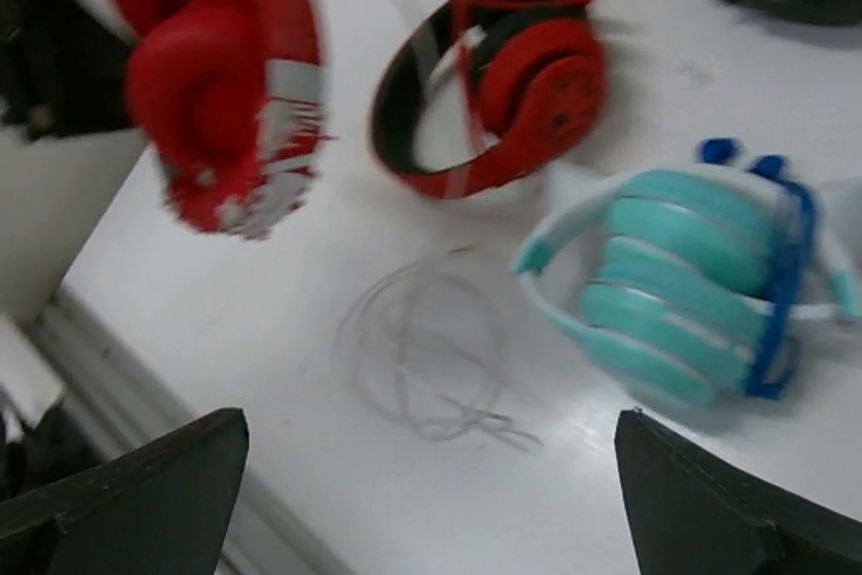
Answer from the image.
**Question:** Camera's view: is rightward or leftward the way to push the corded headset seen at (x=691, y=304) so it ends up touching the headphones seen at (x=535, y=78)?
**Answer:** leftward

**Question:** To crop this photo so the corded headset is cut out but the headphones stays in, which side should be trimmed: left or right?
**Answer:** right

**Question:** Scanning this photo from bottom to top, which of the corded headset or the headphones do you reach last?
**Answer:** the headphones

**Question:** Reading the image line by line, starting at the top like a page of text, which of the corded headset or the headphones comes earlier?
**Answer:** the headphones

